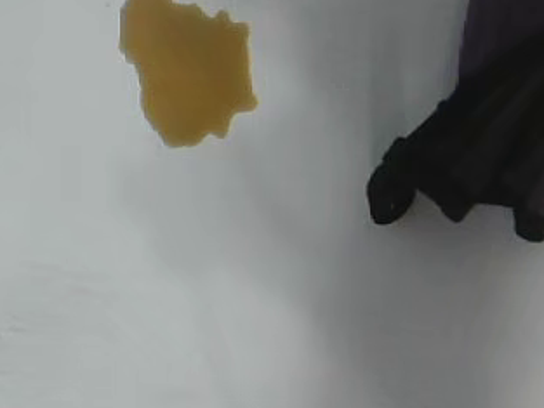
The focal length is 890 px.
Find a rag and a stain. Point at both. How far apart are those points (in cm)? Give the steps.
Rag: pixel (541, 80), depth ≈ 24.0 cm
Stain: pixel (190, 66), depth ≈ 34.5 cm
Offset across the image ≈ 10.3 cm
Depth offset = 34.5 - 24.0 = 10.5 cm
Distance = √(offset across the image² + depth offset²) = √(10.3² + 10.5²) = 14.7 cm
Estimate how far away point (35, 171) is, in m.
0.405
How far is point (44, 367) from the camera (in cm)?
41.9
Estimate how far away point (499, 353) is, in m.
0.288
